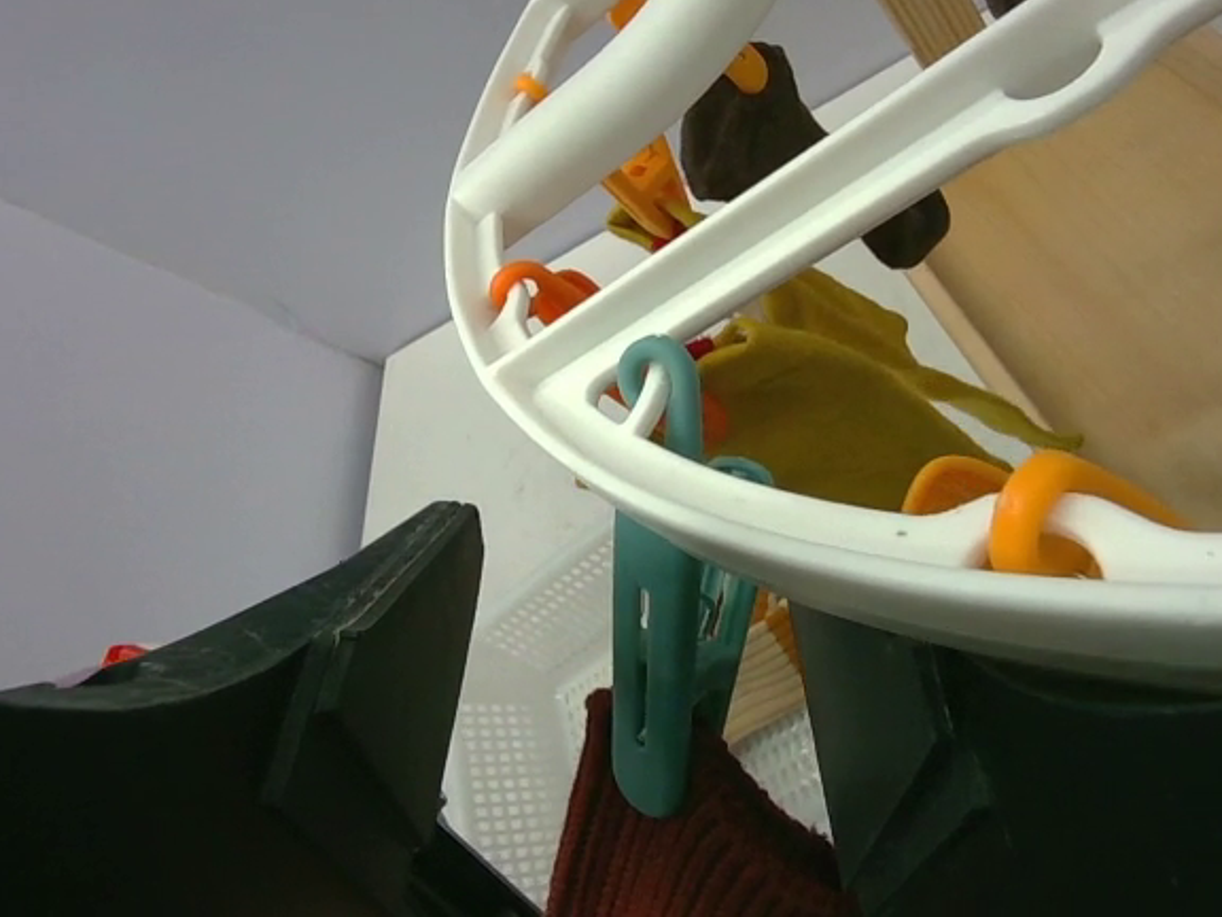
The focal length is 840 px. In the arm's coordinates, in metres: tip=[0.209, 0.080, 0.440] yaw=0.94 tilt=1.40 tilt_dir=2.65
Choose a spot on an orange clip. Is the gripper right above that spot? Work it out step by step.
Orange clip: pixel (548, 302)
Spot straight below the gripper: (1137, 729)
Offset right in the image: about -0.005 m
Offset up in the image: about 0.039 m
Image right, in the arm's axes = (cos(yaw), sin(yaw)) = (cos(0.94), sin(0.94)) = (0.590, 0.808)
Image up, in the arm's axes = (-sin(yaw), cos(yaw)) = (-0.808, 0.590)
Move = offset right * image right + offset up * image up = -0.005 * (0.590, 0.808) + 0.039 * (-0.808, 0.590) = (-0.034, 0.019) m
Target = tip + move = (0.209, 0.080) + (-0.034, 0.019) = (0.175, 0.099) m
Distance to move = sqrt((-0.034)^2 + 0.019^2) = 0.039 m
Lined up (within 0.02 m)? 0.039 >= 0.02, so no
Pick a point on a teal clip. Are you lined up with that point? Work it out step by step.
Teal clip: pixel (682, 610)
Spot straight below the gripper: (1137, 729)
Offset right in the image: about 0.017 m, after correcting for the viewing angle (in raw pixels, the point is left of the landing spot)
Offset up in the image: about -0.021 m, after correcting for the viewing angle (in raw pixels, the point is above the landing spot)
Image right, in the arm's axes = (cos(yaw), sin(yaw)) = (cos(0.94), sin(0.94)) = (0.590, 0.808)
Image up, in the arm's axes = (-sin(yaw), cos(yaw)) = (-0.808, 0.590)
Move = offset right * image right + offset up * image up = 0.017 * (0.590, 0.808) + (-0.021) * (-0.808, 0.590) = (0.027, 0.001) m
Target = tip + move = (0.209, 0.080) + (0.027, 0.001) = (0.236, 0.081) m
Distance to move = sqrt(0.027^2 + 0.001^2) = 0.027 m
Lined up (within 0.02 m)? 0.027 >= 0.02, so no
